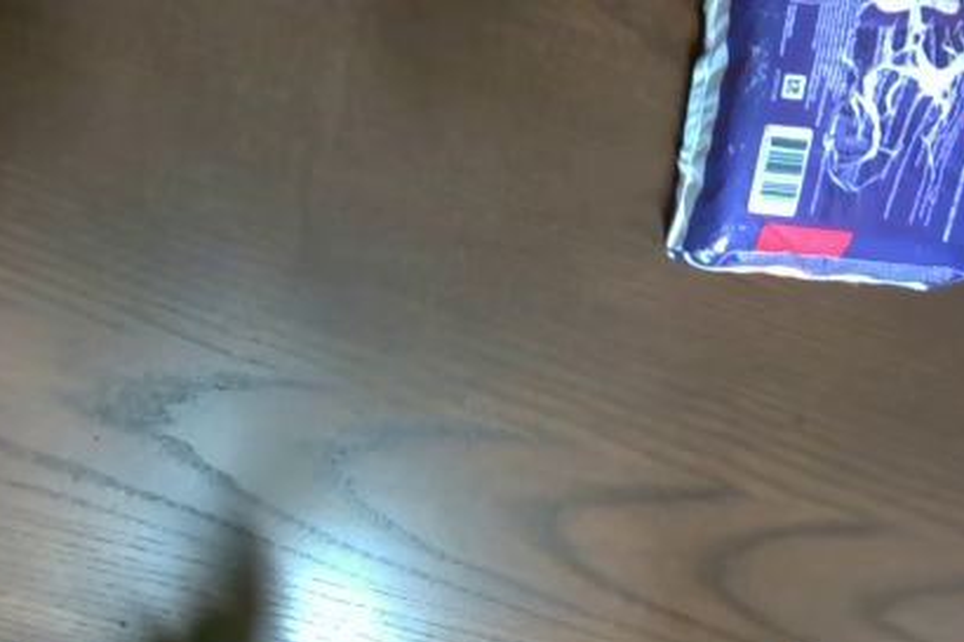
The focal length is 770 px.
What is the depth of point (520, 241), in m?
0.351
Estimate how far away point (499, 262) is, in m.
0.353
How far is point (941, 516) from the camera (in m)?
0.403
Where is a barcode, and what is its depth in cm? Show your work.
Position in the image: (788, 139)
Opposite edges: (772, 215), (789, 127)
Apparent size = √((789 − 772)² + (215 − 127)²) = 90 px
True size ≈ 3.3 cm
Distance from the camera = focal length × true size / apparent size = 770 × 3.3 / 90 = 28.2 cm
